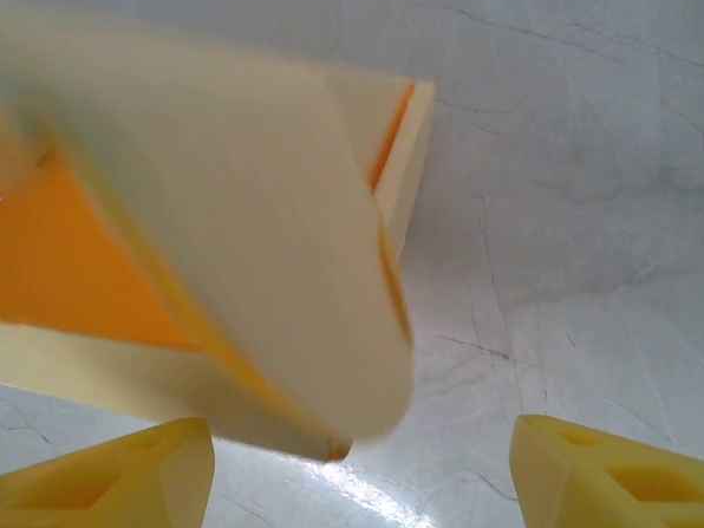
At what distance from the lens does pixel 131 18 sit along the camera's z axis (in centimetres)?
18.5

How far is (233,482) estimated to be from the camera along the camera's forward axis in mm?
185

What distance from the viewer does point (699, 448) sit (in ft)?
0.52

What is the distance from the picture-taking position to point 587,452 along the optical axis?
0.238 ft

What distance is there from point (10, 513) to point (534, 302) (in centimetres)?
15.3

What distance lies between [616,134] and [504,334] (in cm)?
8.0

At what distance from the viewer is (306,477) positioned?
181 millimetres

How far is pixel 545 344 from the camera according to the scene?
16.5 centimetres

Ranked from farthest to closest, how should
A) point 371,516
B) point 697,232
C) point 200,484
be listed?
point 371,516, point 697,232, point 200,484

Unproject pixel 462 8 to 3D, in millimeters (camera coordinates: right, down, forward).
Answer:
(40, -92, 166)

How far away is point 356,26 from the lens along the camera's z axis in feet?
0.56

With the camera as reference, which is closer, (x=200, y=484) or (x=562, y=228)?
(x=200, y=484)

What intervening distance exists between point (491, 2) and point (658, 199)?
0.295ft

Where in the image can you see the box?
(240,229)

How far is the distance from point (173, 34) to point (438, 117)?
0.11 m

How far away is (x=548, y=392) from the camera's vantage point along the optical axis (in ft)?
0.54

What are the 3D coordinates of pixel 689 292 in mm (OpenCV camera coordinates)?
(116, 10, 157)

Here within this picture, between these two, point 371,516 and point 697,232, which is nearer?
point 697,232
